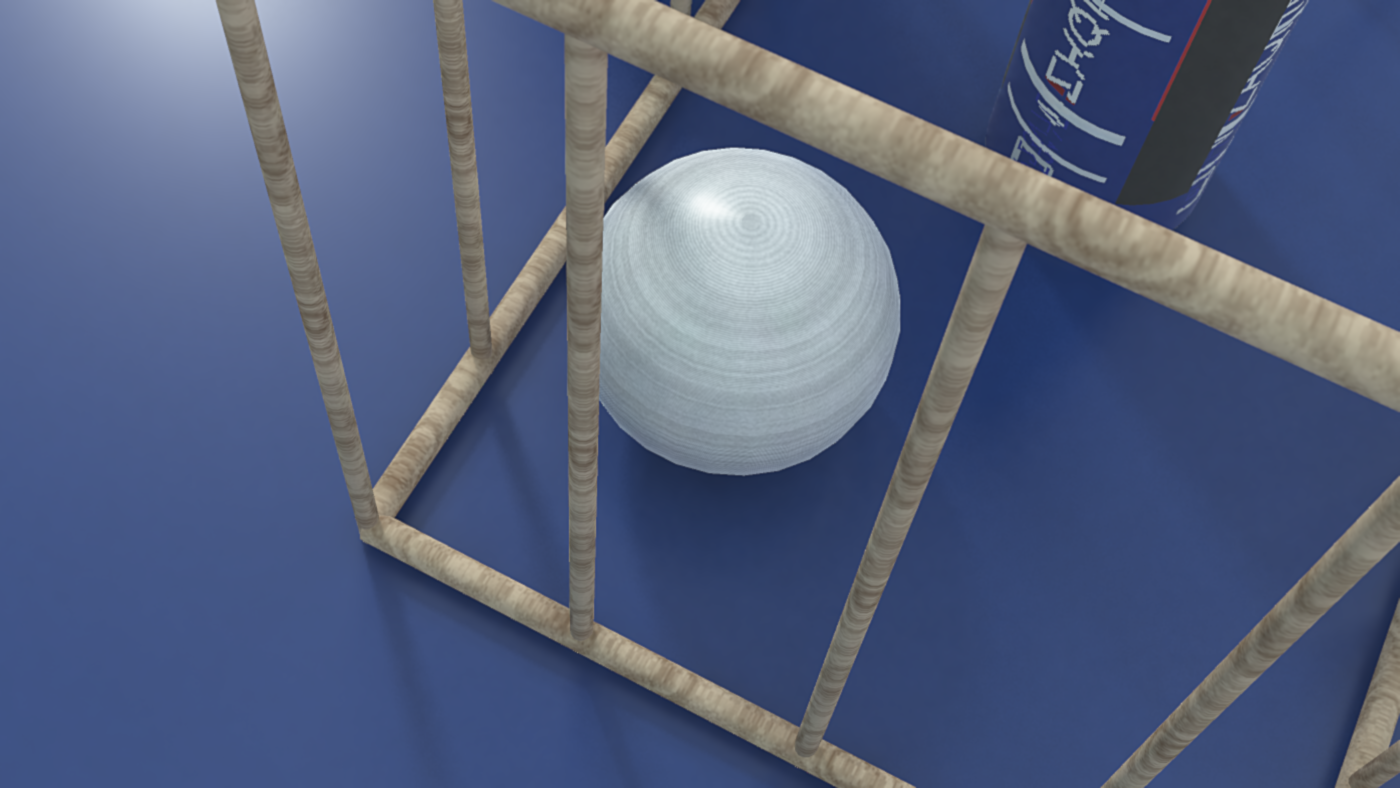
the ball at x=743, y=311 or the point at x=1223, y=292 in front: point at x=1223, y=292
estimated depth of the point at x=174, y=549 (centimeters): 36.4
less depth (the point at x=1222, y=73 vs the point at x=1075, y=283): point at x=1222, y=73
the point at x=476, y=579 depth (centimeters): 35.6
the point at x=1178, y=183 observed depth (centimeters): 38.9
